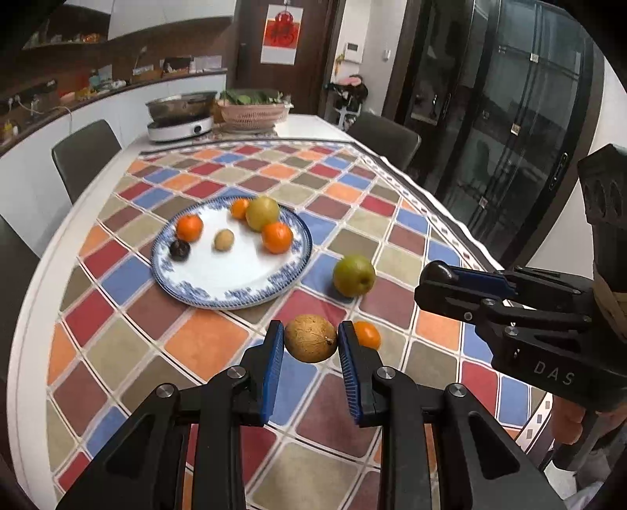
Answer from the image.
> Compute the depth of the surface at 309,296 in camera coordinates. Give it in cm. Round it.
28 cm.
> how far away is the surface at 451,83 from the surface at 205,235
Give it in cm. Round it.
177 cm.
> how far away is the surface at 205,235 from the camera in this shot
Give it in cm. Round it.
32 cm.
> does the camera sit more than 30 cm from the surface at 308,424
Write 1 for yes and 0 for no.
0
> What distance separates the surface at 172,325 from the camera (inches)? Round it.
9 in.
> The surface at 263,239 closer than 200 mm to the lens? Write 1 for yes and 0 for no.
0
